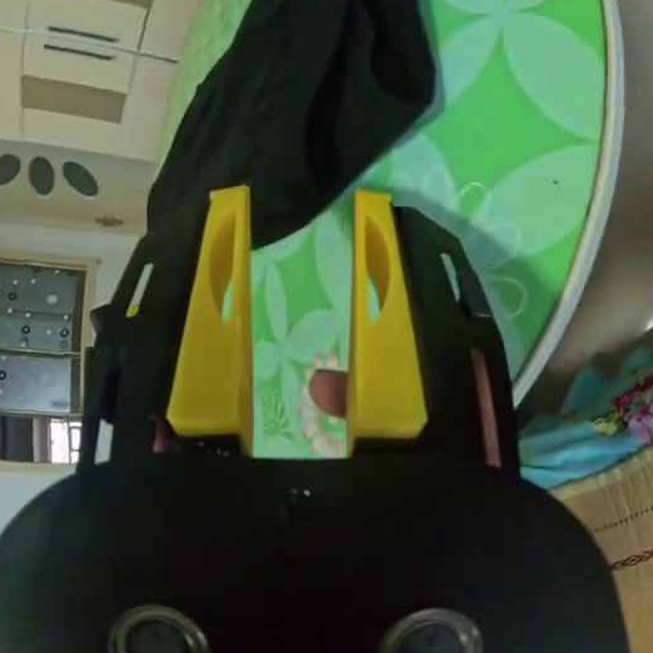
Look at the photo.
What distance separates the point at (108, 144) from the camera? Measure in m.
1.124 m.

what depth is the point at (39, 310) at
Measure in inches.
78.9 in.

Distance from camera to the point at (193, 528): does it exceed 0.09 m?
No.

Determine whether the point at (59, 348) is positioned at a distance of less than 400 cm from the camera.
Yes.

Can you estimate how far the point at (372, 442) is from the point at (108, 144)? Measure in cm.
158.2 cm.

